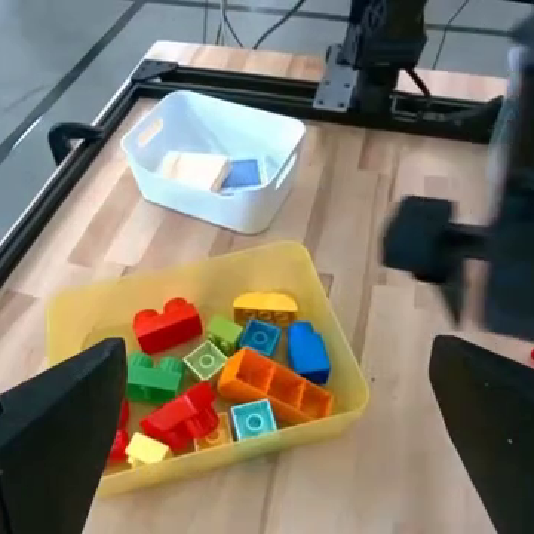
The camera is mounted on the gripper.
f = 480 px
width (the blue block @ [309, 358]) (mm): 35
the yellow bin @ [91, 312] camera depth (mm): 484
